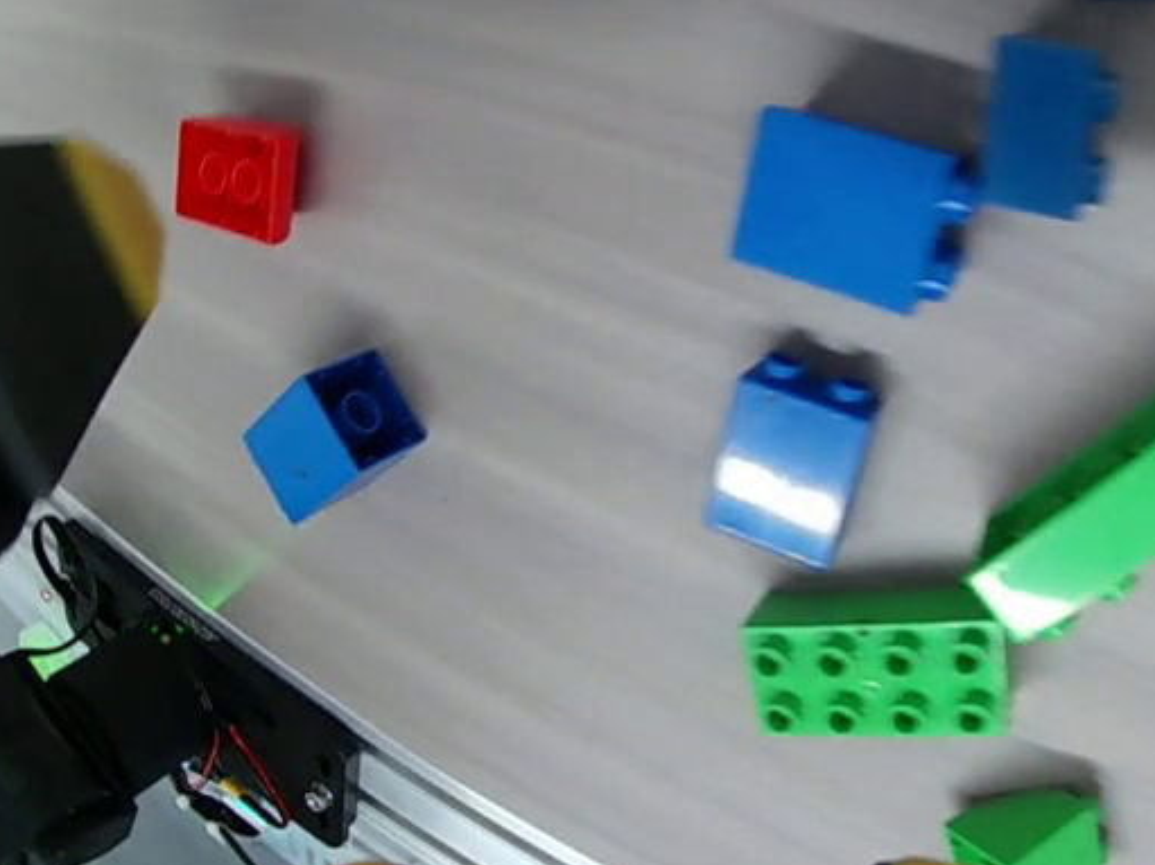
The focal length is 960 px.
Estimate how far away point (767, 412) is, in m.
0.21
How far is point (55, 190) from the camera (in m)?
0.13
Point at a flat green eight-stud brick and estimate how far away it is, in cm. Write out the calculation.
Location: (875, 658)
Edges: (876, 583), (876, 737)
Apparent span = 737 - 583 = 154 px
Physical span ~ 3.7 cm
Depth = focal length * physical span / apparent span = 960 * 3.7 / 154 = 23.1 cm
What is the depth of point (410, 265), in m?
0.26
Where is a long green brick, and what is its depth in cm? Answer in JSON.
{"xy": [1117, 507], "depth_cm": 16.5}
